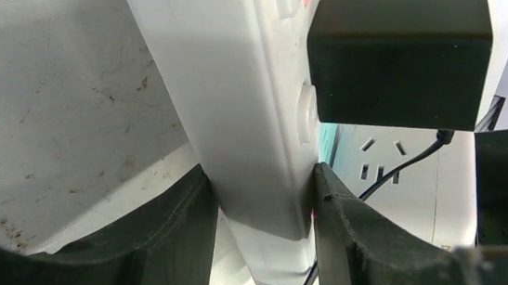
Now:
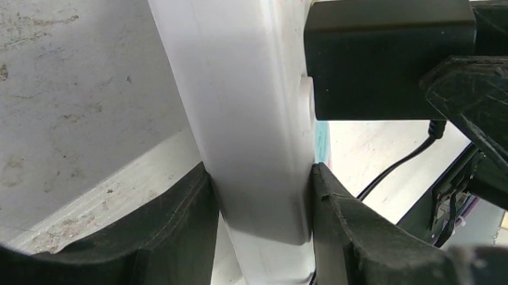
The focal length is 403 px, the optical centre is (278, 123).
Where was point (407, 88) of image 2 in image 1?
moved
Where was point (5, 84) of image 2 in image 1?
[142, 93]
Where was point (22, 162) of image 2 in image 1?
[134, 161]
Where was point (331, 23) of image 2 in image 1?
moved
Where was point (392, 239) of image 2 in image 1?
on the gripper
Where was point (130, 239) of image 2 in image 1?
on the gripper
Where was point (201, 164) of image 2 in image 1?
on the gripper
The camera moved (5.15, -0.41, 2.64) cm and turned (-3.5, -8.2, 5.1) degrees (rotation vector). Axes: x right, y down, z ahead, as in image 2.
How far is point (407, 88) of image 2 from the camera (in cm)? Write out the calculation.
Match in image 1: it moved, so can't triangulate
Depth by eye: about 12.5 cm
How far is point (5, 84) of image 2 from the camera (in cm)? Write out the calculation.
Match in image 1: (142, 93)
Lens distortion: small
Corrected for the turn = (142, 93) rotated by (3.5, 8.2, -5.1) degrees = (200, 79)
Parallax in x = 200 - 5 = 195 px
Pixels from centre = 200 - 278 = -78 px
Depth = (focal length * move right - pixels from centre * move ahead) / parallax = (403 * 5.15 - (-78) * 2.64) / 195 = (2075.45 - (-205.92)) / 195 = 2281.37 / 195 = 11.7 cm
